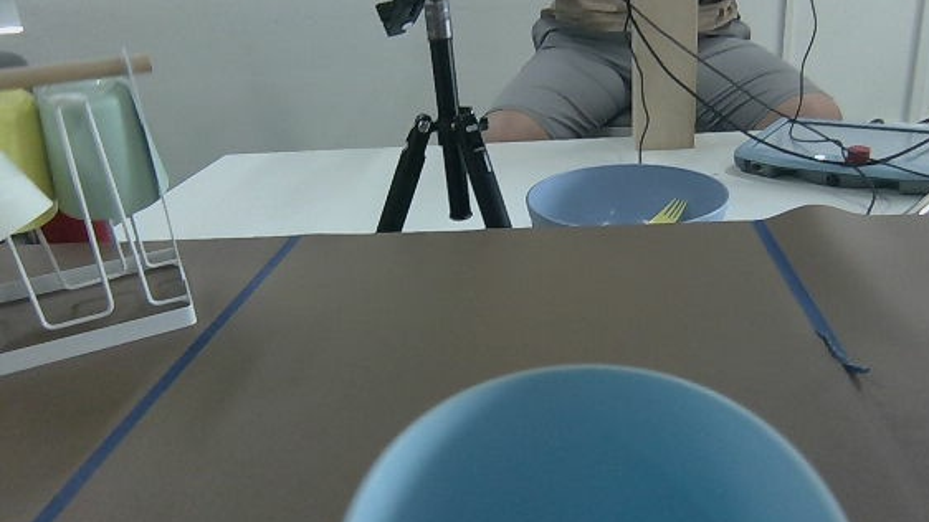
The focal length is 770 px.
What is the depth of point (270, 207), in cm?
107.5
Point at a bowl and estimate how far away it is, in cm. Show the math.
Position in the image: (619, 194)
Endpoints: (526, 198), (726, 190)
Size in the image = √((726 - 526)² + (198 - 190)²) = 200 px
Physical size ≈ 19.8 cm
Depth = focal length × physical size / size in the image = 770 × 19.8 / 200 = 76.2 cm
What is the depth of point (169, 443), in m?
0.410
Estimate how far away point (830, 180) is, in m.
1.014
